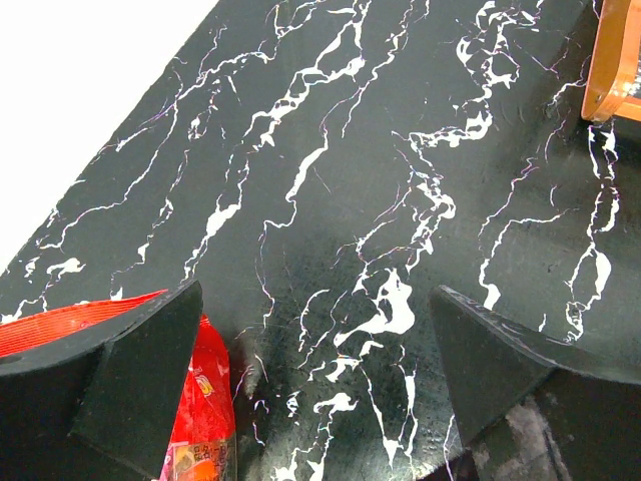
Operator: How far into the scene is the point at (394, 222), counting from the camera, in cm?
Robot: 25.3 centimeters
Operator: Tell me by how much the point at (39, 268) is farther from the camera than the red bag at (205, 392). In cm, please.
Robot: 7.4 centimeters
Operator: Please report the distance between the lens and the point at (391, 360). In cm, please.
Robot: 22.0 centimeters
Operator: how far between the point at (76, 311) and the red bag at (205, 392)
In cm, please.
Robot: 7.8 centimeters
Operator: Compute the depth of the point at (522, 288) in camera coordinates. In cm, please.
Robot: 23.3 centimeters
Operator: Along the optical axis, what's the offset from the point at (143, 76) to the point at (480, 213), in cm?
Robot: -5.7 centimeters
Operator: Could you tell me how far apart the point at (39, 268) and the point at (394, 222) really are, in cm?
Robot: 23.1 centimeters
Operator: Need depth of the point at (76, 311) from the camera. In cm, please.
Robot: 19.0 centimeters
